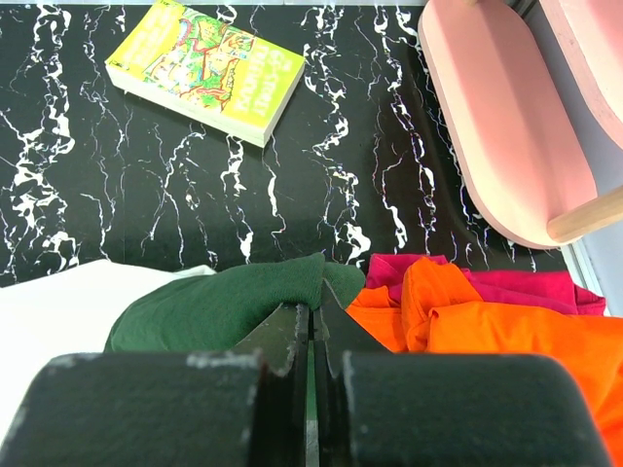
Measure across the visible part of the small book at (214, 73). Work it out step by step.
Physical span ~ 20.1 cm
Edge pixels: (127, 37), (286, 103)
Apparent span = sqrt((286 - 127)**2 + (103 - 37)**2) = 172 px
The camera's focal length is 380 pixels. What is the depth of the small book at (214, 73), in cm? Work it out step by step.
Depth = focal length * physical span / apparent span = 380 * 20.1 / 172 = 44.4 cm
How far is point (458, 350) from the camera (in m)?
0.29
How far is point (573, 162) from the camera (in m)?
0.49
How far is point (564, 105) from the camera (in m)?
0.53
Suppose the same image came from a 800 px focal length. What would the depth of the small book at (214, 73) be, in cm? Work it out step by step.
Depth = focal length * physical span / apparent span = 800 * 20.1 / 172 = 93.5 cm
